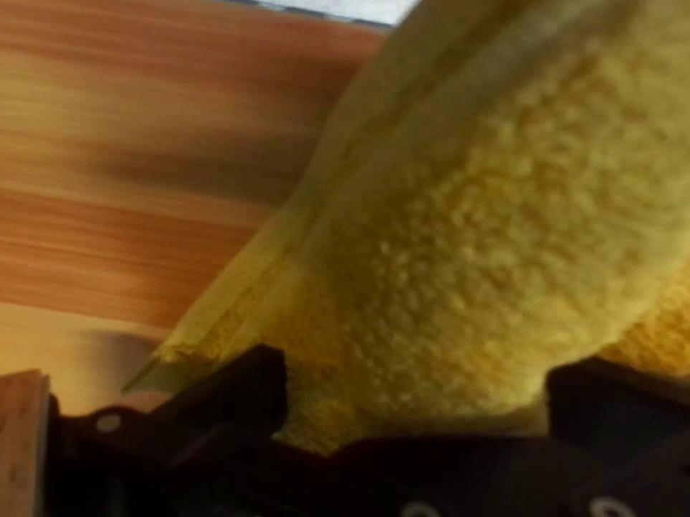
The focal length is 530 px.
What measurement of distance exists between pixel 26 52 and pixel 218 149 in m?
0.042

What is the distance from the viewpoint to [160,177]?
113 mm

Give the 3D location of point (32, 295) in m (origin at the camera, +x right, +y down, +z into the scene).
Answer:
(-0.077, 0.009, 0.124)

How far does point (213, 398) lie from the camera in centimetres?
10.7

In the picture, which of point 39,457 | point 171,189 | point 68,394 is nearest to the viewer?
point 39,457

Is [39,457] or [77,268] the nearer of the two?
[39,457]

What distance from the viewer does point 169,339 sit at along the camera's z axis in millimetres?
129

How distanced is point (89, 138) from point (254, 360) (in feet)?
0.199

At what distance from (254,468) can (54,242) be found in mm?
75

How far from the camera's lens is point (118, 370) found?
13.5 cm

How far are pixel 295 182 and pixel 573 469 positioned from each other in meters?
0.074

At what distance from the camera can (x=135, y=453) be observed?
8.6 centimetres

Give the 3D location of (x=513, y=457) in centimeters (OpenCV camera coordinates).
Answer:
(2.7, 3.2, 8.8)

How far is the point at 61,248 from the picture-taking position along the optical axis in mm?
119

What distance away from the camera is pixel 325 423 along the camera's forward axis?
126mm

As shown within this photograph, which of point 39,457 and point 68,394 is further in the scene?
point 68,394

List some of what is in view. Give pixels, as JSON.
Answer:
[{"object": "yellow cloth", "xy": [491, 250]}]

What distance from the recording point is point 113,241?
119 mm
